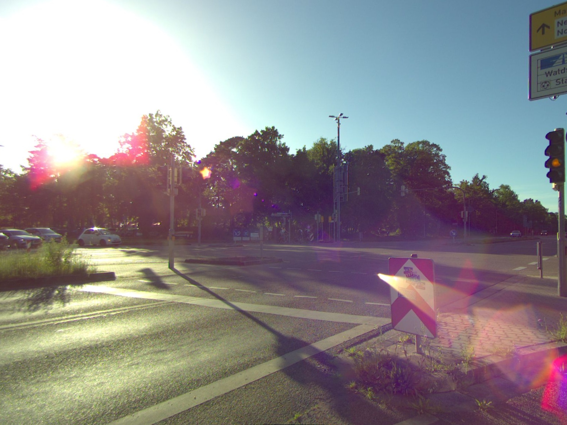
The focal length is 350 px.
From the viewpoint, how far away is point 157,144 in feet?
172

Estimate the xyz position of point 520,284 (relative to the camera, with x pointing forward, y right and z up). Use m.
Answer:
(8.27, 5.72, -1.69)

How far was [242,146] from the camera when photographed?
61.2 m

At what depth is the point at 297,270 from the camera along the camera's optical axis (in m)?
10.2

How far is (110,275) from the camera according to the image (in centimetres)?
913

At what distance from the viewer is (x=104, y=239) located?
95.3 feet

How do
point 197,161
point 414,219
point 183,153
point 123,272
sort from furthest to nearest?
point 414,219
point 197,161
point 183,153
point 123,272

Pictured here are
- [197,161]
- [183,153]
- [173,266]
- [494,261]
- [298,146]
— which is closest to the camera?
[173,266]

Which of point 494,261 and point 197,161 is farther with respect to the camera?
point 197,161

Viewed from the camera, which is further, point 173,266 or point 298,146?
point 298,146

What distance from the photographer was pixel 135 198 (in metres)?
48.4

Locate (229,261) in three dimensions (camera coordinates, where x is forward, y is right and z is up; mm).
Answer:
(12424, -1892, -1689)

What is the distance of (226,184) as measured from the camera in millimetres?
53625

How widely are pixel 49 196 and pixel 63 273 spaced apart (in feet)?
248

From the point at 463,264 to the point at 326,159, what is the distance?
53.5 m

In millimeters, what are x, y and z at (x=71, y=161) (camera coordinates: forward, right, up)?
(70427, -41896, 9696)

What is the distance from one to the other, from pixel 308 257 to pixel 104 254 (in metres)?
9.56

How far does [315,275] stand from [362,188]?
55868 millimetres

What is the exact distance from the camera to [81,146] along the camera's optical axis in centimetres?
7288

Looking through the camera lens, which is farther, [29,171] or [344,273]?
[29,171]

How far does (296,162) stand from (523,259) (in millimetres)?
42676

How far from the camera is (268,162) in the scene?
186 ft

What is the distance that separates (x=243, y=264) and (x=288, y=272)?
2681 mm
